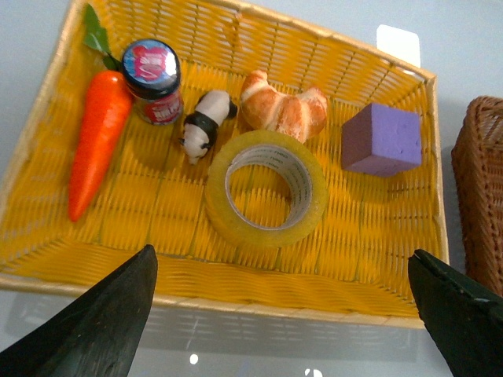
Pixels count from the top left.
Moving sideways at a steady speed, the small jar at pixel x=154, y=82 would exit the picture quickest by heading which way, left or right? left
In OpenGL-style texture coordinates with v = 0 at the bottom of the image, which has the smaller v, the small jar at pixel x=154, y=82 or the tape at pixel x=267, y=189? the tape
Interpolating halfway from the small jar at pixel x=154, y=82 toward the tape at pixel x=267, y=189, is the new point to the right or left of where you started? right
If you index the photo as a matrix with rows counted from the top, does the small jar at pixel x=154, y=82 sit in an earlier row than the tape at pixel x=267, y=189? yes
